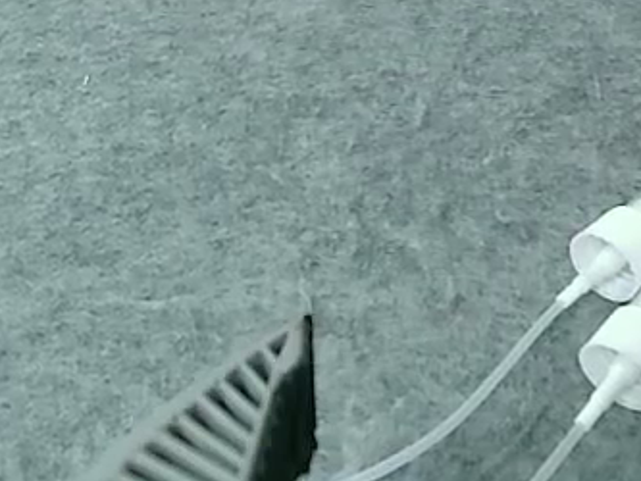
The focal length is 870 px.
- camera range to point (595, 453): 0.20 metres
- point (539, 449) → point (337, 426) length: 0.05 metres
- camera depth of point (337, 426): 0.22 metres
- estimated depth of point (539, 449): 0.20 metres
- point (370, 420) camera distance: 0.22 metres
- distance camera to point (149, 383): 0.23 metres
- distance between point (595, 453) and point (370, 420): 0.05 metres
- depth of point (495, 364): 0.22 metres
